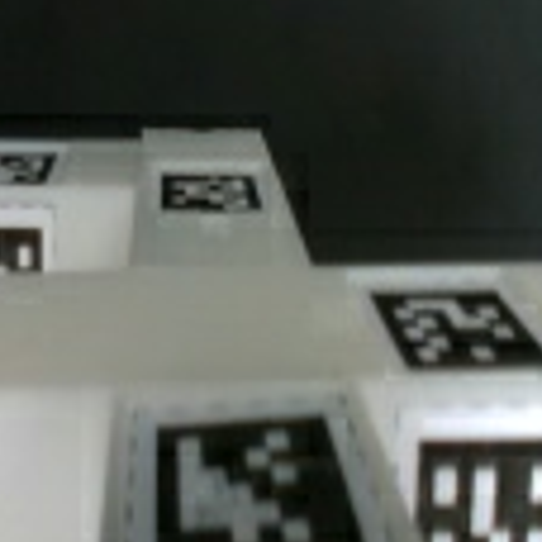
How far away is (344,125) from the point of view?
19.4 cm

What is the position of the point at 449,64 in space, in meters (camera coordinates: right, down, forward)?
(0.045, -0.029, 0.194)

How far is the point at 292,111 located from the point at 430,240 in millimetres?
41

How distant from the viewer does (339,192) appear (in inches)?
7.72

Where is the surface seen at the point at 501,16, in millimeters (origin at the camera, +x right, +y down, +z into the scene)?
(57, -36, 194)

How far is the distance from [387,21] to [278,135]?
31mm

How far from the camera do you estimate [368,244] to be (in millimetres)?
199

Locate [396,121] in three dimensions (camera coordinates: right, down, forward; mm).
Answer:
(32, -22, 195)

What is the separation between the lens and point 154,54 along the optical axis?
0.186 metres

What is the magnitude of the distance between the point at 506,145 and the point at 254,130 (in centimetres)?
6.5

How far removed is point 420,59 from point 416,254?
2.9cm

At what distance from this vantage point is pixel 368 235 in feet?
0.651

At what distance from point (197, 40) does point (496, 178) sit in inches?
3.13

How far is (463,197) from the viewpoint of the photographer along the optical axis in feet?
0.654

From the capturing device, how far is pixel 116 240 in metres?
0.148

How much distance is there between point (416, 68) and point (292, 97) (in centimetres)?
3.1

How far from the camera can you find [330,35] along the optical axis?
190 millimetres

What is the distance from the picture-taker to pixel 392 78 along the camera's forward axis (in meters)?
0.193
